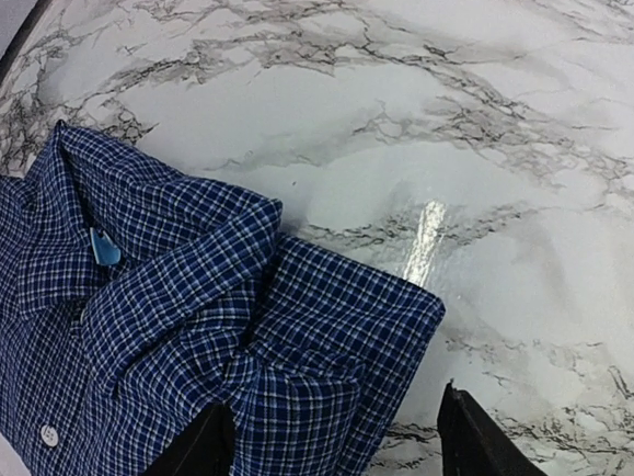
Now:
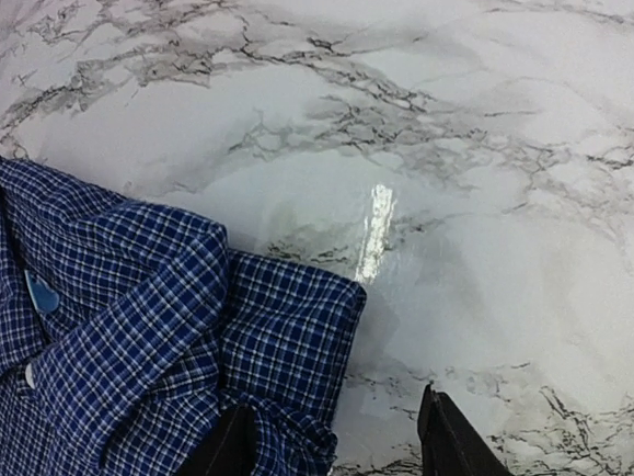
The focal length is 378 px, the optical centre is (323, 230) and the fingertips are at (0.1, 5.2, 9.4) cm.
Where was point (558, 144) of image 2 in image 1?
[631, 157]
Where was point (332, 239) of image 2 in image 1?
[444, 218]
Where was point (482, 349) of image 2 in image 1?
[563, 326]
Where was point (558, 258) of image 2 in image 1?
[628, 254]
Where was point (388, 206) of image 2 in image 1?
[492, 195]
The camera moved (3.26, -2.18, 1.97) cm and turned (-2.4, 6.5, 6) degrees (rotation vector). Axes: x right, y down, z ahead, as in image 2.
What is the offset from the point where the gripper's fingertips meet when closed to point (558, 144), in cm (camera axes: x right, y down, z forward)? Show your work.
Match in image 1: (631, 157)
Lens distortion: too large to triangulate
Depth: about 15.1 cm
Right of the camera: about 11.1 cm
Down from the camera: about -4.1 cm
From the fingertips = (right, down, depth) - fingertips = (11.1, -4.1, 15.1) - (0.1, 5.2, 9.4) = (11.0, -9.3, 5.7) cm
Between the fingers? no
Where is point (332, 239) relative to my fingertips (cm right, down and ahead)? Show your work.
Match in image 1: (444, 218)
Lens distortion: too large to triangulate
Depth: about 15.7 cm
Right of the camera = (x - centre x) * depth / focal length = (332 - 323) * 15.7 / 378 = 0.4 cm
Down from the camera = (y - centre y) * depth / focal length = (239 - 230) * 15.7 / 378 = 0.4 cm
From the fingertips = (right, down, depth) - fingertips = (0.4, 0.4, 15.7) - (0.1, 5.2, 9.4) = (0.3, -4.8, 6.3) cm
Between the fingers? no
